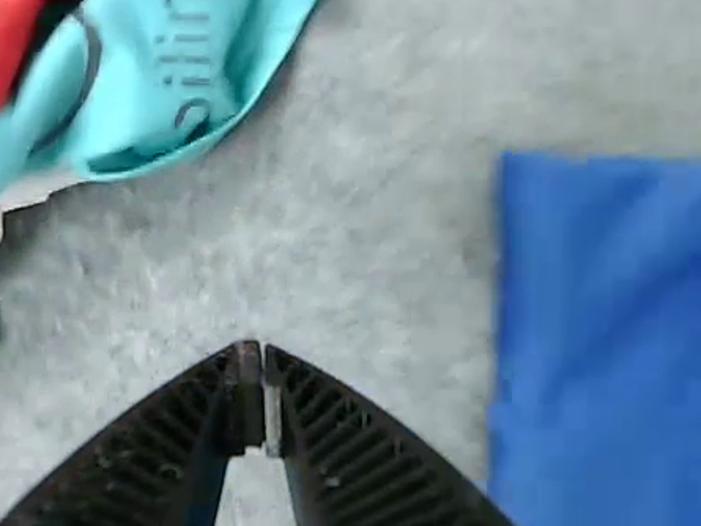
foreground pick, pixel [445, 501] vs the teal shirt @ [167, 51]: pixel [445, 501]
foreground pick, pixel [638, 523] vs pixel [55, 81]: pixel [55, 81]
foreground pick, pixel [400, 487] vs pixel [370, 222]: pixel [400, 487]
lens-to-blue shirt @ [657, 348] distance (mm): 246
